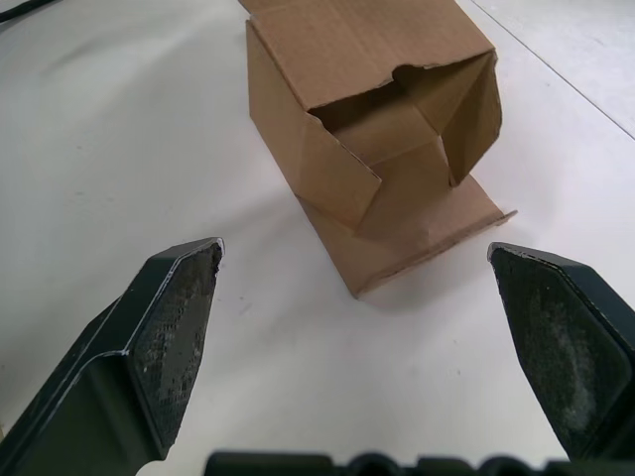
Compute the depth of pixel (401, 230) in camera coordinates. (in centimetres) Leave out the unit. 19.4
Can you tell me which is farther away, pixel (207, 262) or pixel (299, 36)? pixel (299, 36)
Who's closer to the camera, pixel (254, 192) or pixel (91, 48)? pixel (254, 192)
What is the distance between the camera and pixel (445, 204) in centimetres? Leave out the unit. 20.3
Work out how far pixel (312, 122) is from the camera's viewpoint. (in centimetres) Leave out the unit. 15.3
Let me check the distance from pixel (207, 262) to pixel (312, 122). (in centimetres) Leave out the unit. 8.4
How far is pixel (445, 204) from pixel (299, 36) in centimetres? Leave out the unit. 10.9
